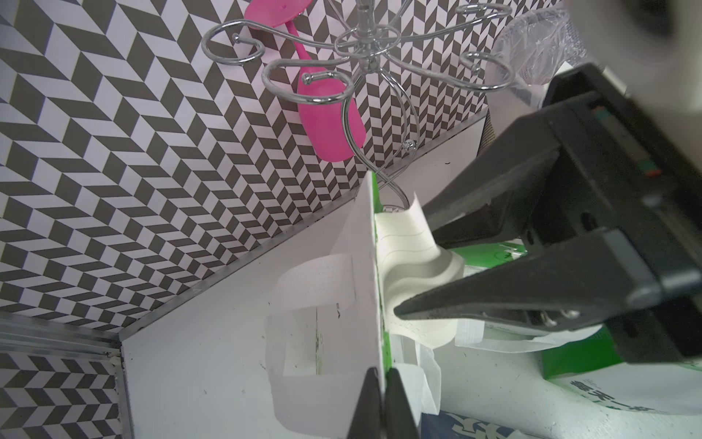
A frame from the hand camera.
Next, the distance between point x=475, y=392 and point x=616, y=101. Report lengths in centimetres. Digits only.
38.6
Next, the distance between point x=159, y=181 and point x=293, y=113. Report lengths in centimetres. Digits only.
21.4
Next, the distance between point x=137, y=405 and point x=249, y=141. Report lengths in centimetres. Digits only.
44.9
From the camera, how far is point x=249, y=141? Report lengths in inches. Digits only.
15.0
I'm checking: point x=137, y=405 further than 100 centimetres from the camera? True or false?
False
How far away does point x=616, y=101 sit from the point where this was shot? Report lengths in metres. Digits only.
0.086
